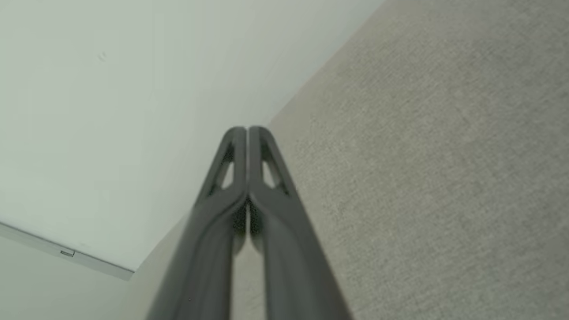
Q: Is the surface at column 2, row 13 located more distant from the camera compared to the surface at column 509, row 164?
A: yes
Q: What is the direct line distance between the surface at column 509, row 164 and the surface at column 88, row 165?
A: The distance is about 33.7 inches.
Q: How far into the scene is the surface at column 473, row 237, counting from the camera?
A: Somewhere near 8.2 inches.
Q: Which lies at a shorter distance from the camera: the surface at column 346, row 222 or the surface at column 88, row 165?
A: The surface at column 346, row 222 is closest.
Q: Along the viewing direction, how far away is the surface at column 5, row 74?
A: About 27.1 inches from the camera.
